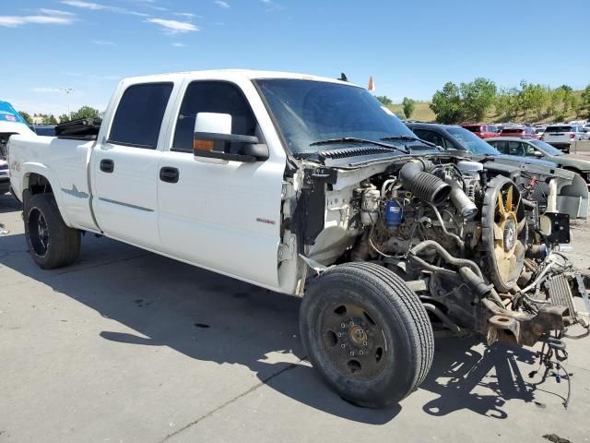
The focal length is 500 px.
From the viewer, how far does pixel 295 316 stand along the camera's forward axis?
4582mm

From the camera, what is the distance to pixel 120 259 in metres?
6.27

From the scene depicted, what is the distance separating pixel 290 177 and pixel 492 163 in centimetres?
191

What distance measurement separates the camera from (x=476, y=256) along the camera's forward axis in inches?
132

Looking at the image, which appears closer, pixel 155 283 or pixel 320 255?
pixel 320 255

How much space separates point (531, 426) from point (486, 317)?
70 centimetres

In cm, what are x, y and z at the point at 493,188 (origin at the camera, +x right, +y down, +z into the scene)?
(124, -20, 315)

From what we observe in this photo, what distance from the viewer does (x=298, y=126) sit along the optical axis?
3.61m

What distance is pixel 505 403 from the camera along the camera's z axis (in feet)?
10.5

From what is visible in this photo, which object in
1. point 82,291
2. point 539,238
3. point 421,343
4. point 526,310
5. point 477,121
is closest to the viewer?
point 421,343

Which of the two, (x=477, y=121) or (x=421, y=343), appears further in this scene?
(x=477, y=121)

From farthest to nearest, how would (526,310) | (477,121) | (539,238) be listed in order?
(477,121), (539,238), (526,310)

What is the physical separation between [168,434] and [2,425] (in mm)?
971

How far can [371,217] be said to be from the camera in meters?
3.46

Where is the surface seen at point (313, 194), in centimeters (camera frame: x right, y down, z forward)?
(12, -17, 321)

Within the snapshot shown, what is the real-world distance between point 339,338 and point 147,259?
12.5ft

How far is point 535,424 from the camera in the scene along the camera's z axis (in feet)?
9.79

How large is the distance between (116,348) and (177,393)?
871mm

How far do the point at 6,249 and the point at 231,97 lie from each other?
4753mm

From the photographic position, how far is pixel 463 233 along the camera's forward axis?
3236mm

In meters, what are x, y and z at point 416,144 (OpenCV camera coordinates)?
(1.01, -0.64, 4.21)

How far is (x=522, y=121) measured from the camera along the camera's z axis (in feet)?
246

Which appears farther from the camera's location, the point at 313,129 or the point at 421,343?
the point at 313,129
